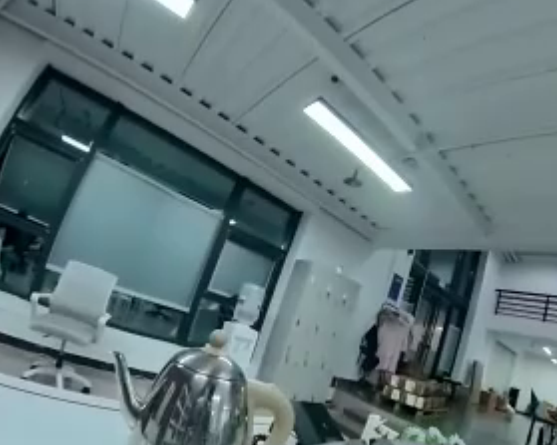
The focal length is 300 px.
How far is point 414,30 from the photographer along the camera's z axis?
1658mm

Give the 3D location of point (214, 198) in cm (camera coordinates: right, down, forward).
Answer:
(-78.3, -29.9, 388.2)

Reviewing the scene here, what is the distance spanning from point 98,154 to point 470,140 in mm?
3612

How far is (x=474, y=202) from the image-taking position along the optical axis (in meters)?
2.825

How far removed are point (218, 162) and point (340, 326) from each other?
259.3 cm

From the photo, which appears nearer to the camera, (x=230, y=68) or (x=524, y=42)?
(x=524, y=42)

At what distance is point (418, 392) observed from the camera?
3.205 meters

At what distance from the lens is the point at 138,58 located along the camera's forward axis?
3.043 m

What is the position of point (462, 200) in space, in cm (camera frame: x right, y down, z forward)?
(180.5, -29.3, 270.5)

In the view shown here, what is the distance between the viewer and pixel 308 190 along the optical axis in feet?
13.438

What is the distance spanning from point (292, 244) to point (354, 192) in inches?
43.13

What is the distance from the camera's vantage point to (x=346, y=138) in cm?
235.2

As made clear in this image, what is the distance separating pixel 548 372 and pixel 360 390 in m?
3.960

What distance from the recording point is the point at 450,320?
16.252 feet

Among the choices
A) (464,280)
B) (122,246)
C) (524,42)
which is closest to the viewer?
(524,42)

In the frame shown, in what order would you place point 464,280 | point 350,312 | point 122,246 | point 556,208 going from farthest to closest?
point 464,280 > point 350,312 > point 122,246 > point 556,208

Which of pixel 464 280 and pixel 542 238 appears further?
pixel 464 280

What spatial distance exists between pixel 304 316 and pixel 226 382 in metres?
3.271

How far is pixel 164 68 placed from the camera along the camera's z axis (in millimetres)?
3078

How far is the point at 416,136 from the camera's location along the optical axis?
7.622 ft

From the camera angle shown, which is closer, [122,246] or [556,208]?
[556,208]

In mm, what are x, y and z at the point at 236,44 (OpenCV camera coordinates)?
(-384, -1433, 2451)

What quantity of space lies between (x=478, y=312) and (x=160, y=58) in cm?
616.5
